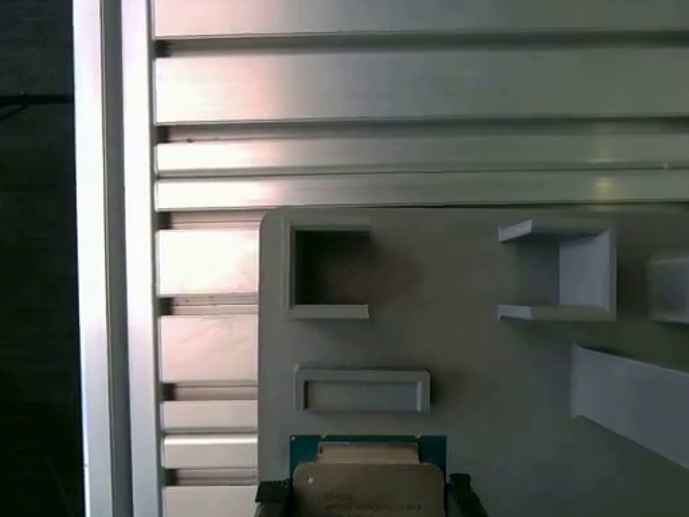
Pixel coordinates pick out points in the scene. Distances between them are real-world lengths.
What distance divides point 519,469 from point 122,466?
18.3 centimetres

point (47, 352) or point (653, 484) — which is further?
point (47, 352)

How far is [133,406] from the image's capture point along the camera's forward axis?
0.795 ft

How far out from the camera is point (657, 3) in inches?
10.04

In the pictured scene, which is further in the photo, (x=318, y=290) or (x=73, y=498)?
(x=73, y=498)

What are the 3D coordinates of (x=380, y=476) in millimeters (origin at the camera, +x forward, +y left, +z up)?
(146, -10, -61)

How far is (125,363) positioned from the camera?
0.246 m

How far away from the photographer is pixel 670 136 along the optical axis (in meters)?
0.253

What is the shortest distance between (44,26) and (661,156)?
1.276 metres

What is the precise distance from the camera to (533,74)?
0.253 m

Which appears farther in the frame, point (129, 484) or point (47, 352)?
point (47, 352)

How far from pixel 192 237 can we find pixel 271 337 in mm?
60

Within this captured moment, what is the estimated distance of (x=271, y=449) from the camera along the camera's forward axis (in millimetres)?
234

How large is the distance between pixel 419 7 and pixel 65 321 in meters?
1.063

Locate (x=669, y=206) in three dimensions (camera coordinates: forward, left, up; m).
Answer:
(0.251, -0.151, 0.024)

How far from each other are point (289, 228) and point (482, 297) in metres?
0.095

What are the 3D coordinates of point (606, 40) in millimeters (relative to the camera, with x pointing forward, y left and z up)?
(254, -122, 101)

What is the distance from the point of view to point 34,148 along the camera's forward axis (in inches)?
43.77

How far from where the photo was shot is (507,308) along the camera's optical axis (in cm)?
22.9

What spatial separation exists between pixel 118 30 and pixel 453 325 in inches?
8.15

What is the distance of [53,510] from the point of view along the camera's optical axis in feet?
3.470
